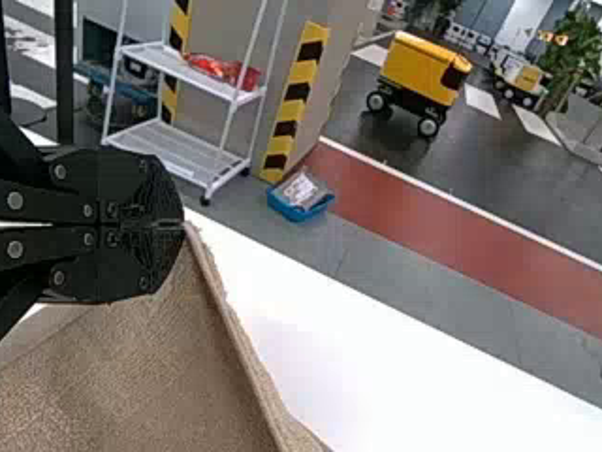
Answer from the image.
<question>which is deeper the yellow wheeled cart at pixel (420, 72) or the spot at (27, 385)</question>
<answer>I think the yellow wheeled cart at pixel (420, 72).</answer>
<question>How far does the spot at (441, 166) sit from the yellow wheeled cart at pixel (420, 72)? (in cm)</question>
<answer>Looks like 89.1 centimetres.</answer>
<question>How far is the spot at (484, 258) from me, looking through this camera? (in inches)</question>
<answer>It's about 87.4 inches away.</answer>
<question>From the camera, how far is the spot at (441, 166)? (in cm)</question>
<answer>The spot at (441, 166) sits about 327.1 centimetres away.</answer>
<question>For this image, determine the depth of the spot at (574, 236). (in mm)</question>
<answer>I'd say 2935 millimetres.</answer>
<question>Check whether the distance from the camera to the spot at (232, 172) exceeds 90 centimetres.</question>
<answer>yes</answer>
